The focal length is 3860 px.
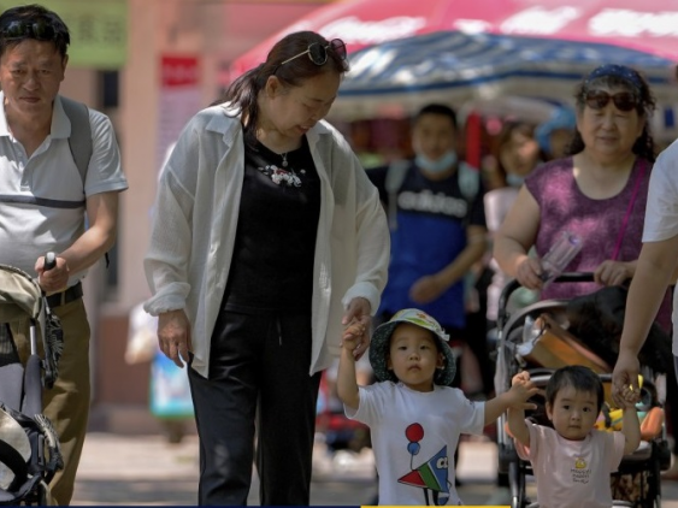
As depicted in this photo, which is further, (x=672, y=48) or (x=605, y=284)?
(x=672, y=48)

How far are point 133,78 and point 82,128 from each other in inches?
742

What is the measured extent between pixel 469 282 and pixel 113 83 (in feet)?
33.0

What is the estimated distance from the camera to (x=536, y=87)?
26.9 metres

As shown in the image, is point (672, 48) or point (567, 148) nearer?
point (567, 148)

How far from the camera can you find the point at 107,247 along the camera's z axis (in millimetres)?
14438

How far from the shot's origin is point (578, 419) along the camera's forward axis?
1382cm

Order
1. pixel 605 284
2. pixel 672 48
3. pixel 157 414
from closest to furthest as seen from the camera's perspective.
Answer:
pixel 605 284, pixel 672 48, pixel 157 414

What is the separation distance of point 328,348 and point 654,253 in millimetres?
1239

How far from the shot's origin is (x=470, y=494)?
2397 cm

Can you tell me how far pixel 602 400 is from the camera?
1414cm

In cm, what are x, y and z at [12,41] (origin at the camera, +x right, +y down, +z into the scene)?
(-119, -77, 1402)

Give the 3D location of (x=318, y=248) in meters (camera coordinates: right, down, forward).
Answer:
(-0.07, -0.02, 13.70)

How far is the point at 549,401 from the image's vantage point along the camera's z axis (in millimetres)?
13984

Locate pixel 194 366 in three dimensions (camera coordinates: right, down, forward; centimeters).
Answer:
(-51, 39, 1350)

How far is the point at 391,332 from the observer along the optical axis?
13.9 m

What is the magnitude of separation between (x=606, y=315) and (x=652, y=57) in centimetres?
1197

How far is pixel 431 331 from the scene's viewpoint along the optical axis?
1377cm

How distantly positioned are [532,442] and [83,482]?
40.5 ft

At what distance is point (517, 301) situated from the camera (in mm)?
24484

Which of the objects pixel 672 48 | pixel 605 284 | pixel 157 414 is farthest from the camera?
pixel 157 414

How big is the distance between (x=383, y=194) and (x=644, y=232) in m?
8.51

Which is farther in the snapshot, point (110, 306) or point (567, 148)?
point (110, 306)
